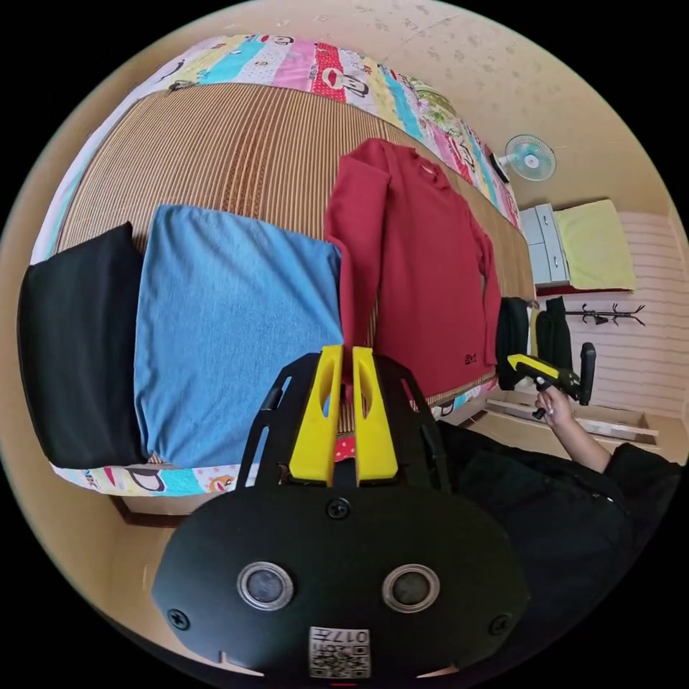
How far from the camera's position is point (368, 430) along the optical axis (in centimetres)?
7.5

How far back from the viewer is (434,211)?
0.379 meters

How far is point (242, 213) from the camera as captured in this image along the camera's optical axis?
0.209 metres

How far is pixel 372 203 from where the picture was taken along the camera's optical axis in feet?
0.872

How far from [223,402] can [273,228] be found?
215 millimetres

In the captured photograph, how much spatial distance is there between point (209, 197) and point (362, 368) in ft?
0.979

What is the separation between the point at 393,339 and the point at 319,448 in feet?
0.912

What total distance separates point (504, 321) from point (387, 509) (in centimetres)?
70.9

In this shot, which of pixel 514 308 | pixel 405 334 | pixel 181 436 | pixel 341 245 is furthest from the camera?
pixel 514 308

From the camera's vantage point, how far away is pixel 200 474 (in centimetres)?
18.9

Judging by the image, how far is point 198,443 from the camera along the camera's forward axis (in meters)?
0.177

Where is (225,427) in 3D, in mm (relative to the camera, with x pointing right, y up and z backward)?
(-139, -85, -194)

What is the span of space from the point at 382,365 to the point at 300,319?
0.147 meters

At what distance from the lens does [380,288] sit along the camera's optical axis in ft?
1.039

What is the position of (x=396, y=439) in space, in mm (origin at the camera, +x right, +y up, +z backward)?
(19, -33, -72)

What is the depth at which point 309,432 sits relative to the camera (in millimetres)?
74

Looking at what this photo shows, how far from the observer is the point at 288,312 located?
0.221 metres

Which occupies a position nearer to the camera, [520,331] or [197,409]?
[197,409]

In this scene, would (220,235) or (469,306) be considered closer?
(220,235)

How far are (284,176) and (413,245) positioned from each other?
255 millimetres

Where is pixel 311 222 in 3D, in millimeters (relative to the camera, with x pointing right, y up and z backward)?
(-53, 188, -257)

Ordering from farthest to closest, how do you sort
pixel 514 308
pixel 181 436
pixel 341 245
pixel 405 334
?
pixel 514 308, pixel 405 334, pixel 341 245, pixel 181 436
